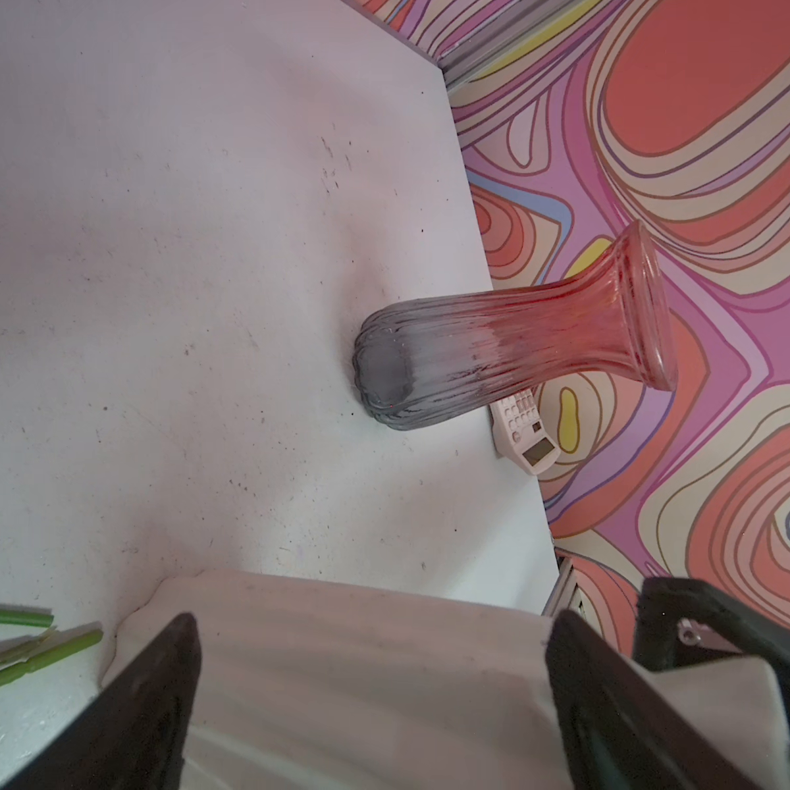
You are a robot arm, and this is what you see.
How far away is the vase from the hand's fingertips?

241 mm

